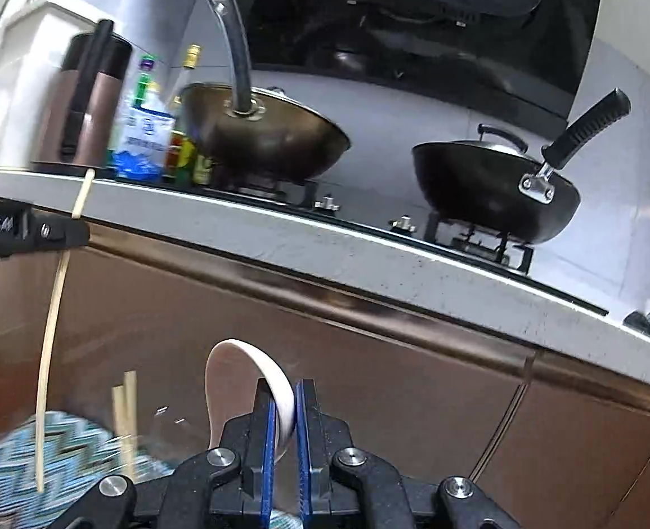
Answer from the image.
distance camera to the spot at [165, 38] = 0.81 meters.
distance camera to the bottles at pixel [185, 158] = 0.75 meters.
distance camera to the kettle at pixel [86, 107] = 0.39 meters.
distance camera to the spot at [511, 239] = 0.52 meters.
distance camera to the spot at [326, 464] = 0.07 meters.
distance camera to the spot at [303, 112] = 0.48 meters.
